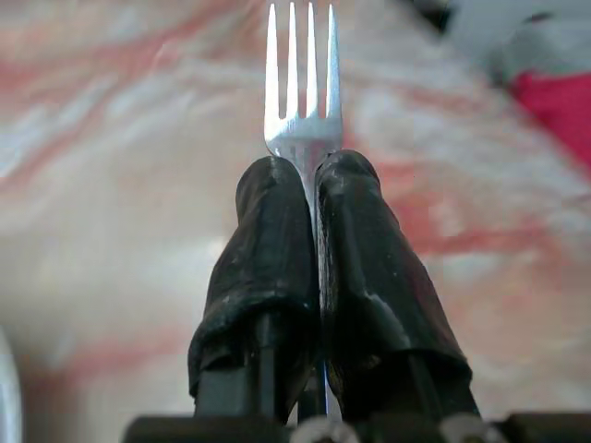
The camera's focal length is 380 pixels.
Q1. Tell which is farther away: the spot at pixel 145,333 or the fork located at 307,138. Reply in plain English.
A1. Farther: the spot at pixel 145,333

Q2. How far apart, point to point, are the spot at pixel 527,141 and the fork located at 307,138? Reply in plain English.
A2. My estimate is 9 in.

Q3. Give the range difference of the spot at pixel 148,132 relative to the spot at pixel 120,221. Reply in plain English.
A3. Roughly 2 in farther from the camera.

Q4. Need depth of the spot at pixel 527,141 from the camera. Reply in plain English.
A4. The depth is 11 in.

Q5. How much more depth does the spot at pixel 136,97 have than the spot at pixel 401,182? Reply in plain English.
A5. About 2 in.

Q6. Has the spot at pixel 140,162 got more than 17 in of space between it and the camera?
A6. No

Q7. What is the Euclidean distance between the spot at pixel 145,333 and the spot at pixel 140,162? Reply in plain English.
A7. ~4 in

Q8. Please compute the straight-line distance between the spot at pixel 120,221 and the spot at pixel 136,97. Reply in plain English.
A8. 5 in

